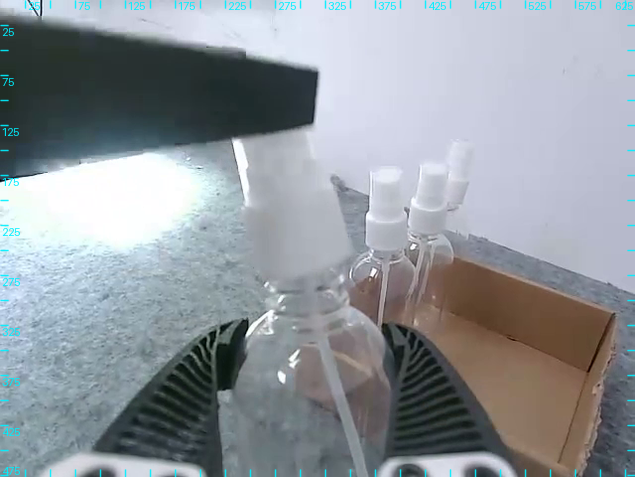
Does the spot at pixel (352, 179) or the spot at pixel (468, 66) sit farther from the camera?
spot at pixel (352, 179)
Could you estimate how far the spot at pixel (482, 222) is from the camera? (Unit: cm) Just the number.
49.0
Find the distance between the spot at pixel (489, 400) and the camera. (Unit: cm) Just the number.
28.9
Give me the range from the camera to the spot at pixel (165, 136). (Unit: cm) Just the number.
7.6
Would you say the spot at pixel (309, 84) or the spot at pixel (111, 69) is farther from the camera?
spot at pixel (309, 84)
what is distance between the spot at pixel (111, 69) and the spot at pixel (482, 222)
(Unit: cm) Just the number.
46.8
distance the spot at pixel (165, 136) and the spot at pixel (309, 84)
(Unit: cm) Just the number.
3.0
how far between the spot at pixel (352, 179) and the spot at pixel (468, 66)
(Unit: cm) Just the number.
20.3
